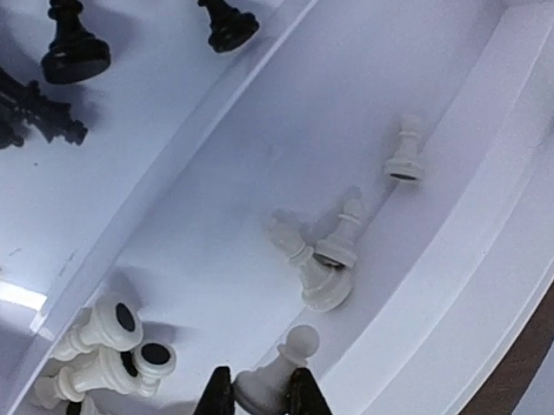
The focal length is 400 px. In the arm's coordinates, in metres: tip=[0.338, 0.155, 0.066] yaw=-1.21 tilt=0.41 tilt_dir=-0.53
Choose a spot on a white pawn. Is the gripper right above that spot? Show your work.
White pawn: at (261, 388)
Where the gripper would land: (261, 386)
Offset right in the picture ≈ -0.003 m
Offset up in the picture ≈ 0.007 m
Picture right, in the arm's axes = (cos(yaw), sin(yaw)) = (cos(-1.21), sin(-1.21)) = (0.353, -0.936)
Picture up, in the arm's axes = (-sin(yaw), cos(yaw)) = (0.936, 0.353)
Move = offset right × picture right + offset up × picture up = -0.003 × (0.353, -0.936) + 0.007 × (0.936, 0.353) = (0.005, 0.005) m
New position = tip + move = (0.338, 0.155) + (0.005, 0.005) = (0.343, 0.160) m
Length of the move = √(0.005² + 0.005²) = 0.007 m
Lined up (within 0.02 m)? 0.007 < 0.02, so yes
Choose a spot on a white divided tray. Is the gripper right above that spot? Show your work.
White divided tray: at (439, 12)
Where the gripper would land: (261, 386)
Offset right in the picture ≈ 0.094 m
Offset up in the picture ≈ 0.110 m
Picture right, in the arm's axes = (cos(yaw), sin(yaw)) = (cos(-1.21), sin(-1.21)) = (0.353, -0.936)
Picture up, in the arm's axes = (-sin(yaw), cos(yaw)) = (0.936, 0.353)
Move = offset right × picture right + offset up × picture up = 0.094 × (0.353, -0.936) + 0.110 × (0.936, 0.353) = (0.136, -0.049) m
New position = tip + move = (0.338, 0.155) + (0.136, -0.049) = (0.474, 0.106) m
Length of the move = √(0.136² + (-0.049)²) = 0.145 m
Lined up (within 0.02 m)? 0.145 ≥ 0.02, so no
